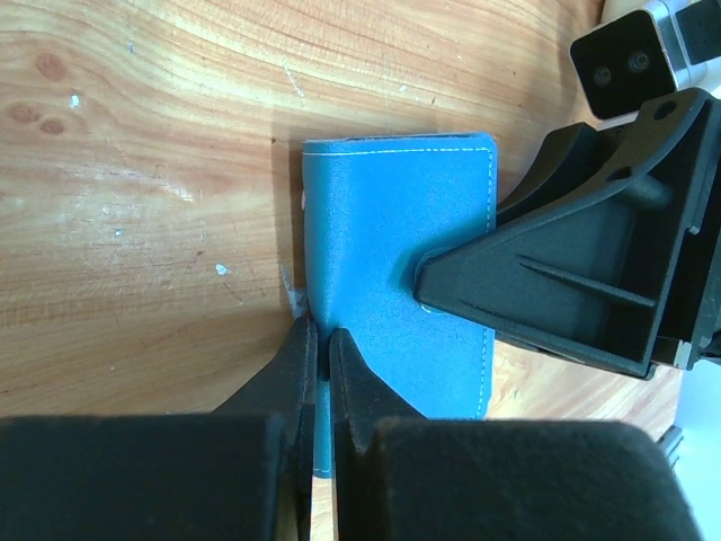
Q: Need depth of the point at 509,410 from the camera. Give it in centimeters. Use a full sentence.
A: The distance between the lens and the point at 509,410 is 27.4 cm.
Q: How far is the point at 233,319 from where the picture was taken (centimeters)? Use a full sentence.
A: From the lens, the point at 233,319 is about 13.2 cm away.
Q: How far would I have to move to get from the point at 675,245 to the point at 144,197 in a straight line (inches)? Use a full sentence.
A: The 3D distance between the point at 675,245 and the point at 144,197 comes to 6.4 in.
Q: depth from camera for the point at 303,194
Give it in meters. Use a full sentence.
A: The camera sees the point at 303,194 at a depth of 0.136 m.
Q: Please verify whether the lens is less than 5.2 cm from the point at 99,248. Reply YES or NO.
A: NO
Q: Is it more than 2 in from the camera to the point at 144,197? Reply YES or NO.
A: YES
